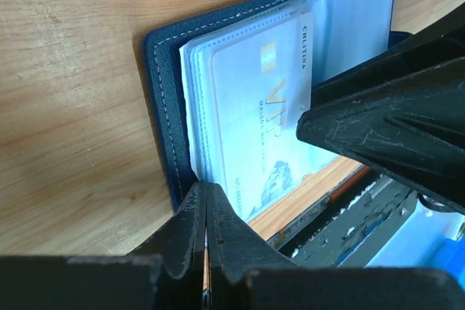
**How much does the wrist need to advance for the fingertips to be even with the card holder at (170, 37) (cm)?**
Approx. 1.9 cm

**What's the horizontal offset of the card holder from the tool tip in this view (cm)?**
Left 1.1 cm

